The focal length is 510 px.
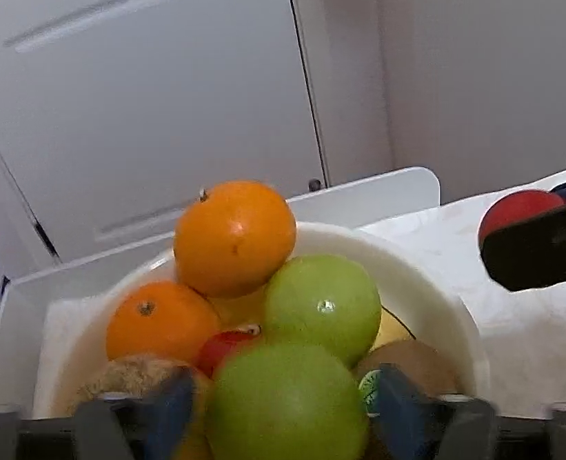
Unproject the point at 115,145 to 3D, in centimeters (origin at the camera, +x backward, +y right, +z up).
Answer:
(-116.1, -39.4, 20.3)

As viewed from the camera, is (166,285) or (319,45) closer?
(166,285)

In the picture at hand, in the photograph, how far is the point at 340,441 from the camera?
135mm

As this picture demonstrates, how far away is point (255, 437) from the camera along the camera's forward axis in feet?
0.435

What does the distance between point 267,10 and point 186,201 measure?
1.722 ft

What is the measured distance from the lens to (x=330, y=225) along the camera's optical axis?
0.989 ft

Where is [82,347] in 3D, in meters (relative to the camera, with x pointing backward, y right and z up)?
(-0.237, -0.100, -0.058)

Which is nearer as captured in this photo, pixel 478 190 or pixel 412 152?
pixel 478 190

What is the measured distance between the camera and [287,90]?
117.3cm

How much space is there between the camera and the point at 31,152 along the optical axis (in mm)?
1113

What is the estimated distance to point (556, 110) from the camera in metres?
0.572

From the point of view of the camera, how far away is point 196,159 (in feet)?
4.058

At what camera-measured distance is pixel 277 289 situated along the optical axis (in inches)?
8.61

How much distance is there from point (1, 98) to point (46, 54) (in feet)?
0.500

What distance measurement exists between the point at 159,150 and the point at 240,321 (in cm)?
102.5

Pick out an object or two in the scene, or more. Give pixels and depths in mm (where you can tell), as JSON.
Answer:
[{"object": "white bowl", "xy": [433, 283], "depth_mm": 230}, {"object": "green apple", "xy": [323, 311], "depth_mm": 209}, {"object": "kiwi", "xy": [409, 367]}]

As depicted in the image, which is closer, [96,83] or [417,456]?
[417,456]

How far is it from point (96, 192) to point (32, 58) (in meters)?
0.379
